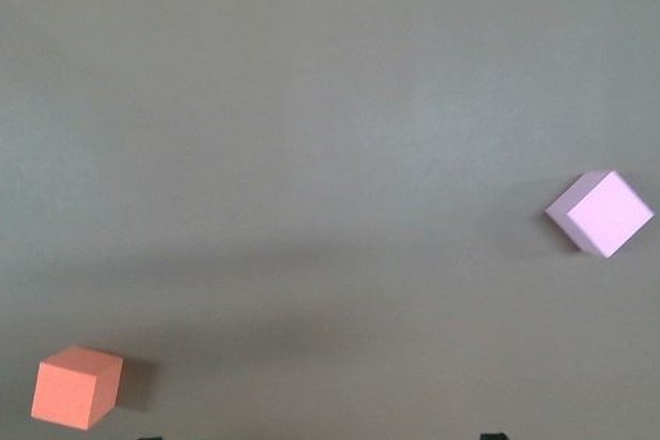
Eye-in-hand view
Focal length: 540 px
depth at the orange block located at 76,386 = 0.54 m
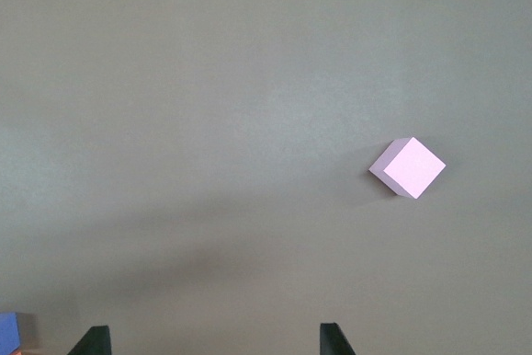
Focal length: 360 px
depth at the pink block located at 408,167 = 0.47 m
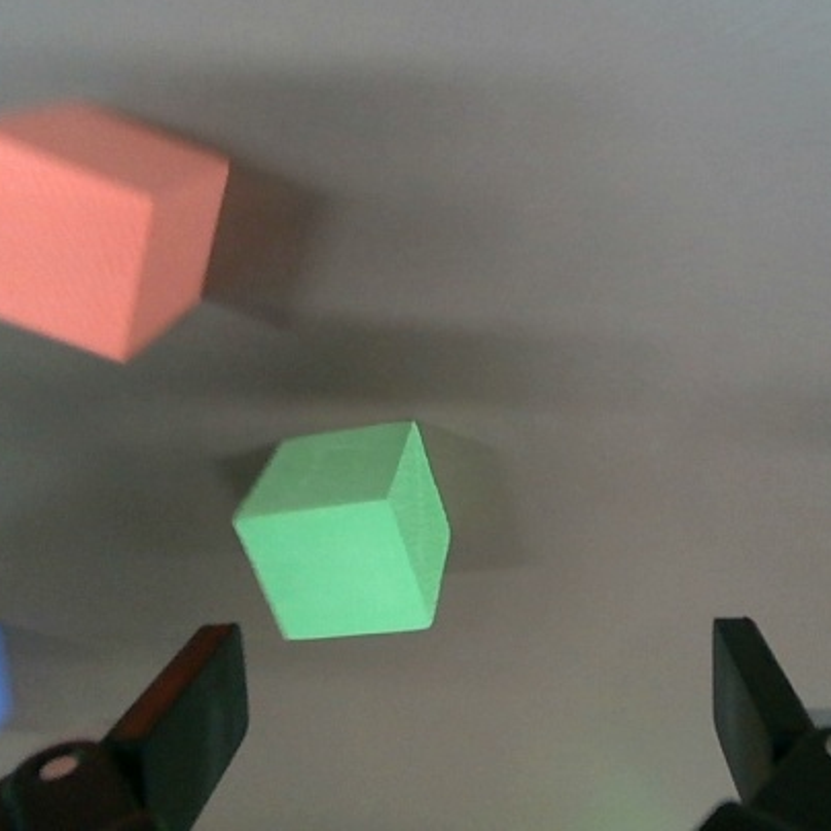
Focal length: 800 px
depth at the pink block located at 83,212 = 0.24 m
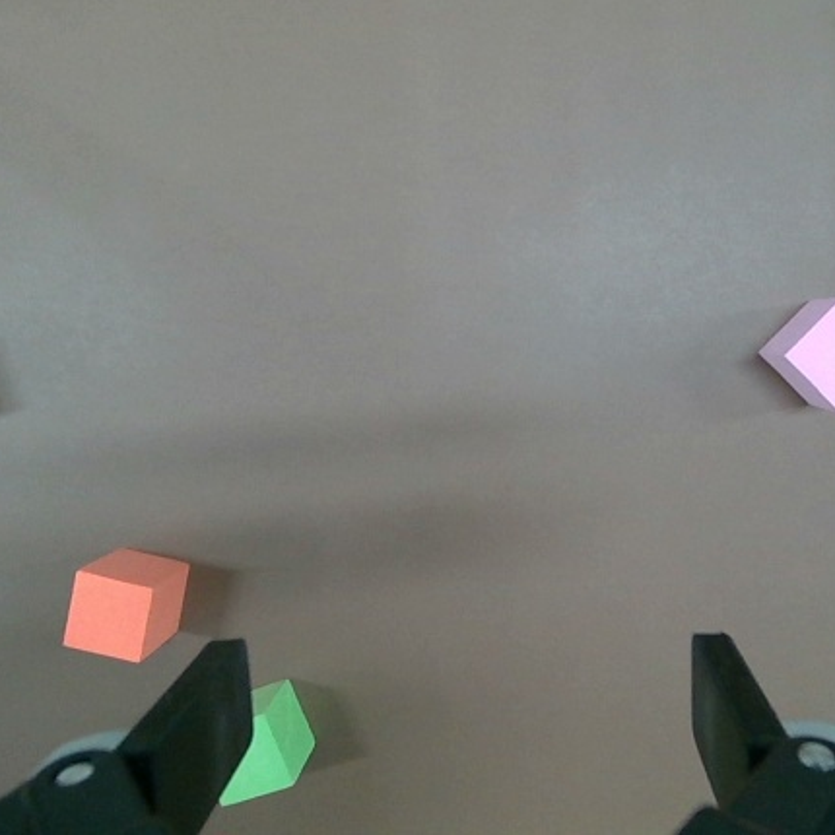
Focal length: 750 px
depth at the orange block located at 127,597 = 0.56 m
